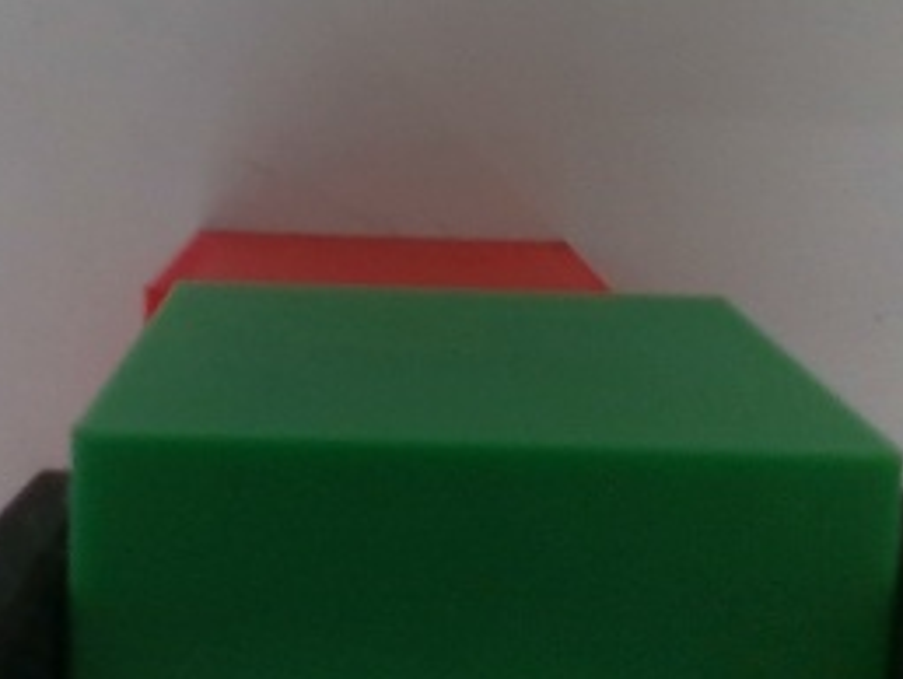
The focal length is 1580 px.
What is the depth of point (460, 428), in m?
0.100
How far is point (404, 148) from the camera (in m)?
0.202
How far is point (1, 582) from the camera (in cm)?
9.7
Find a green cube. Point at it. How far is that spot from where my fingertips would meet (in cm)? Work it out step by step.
Where the fingertips would meet: at (442, 609), depth ≈ 11.9 cm
Green cube: at (488, 523), depth ≈ 9.7 cm
Forward = object depth - fingertip depth = 9.7 - 11.9 = -2.2 cm
Right of the fingertips ≈ 0.2 cm
Down from the fingertips ≈ -1.1 cm
Straight-line distance = sqrt(forward^2 + right^2 + down^2) = sqrt((-2.2)^2 + 0.2^2 + (-1.1)^2) = 2.5 cm
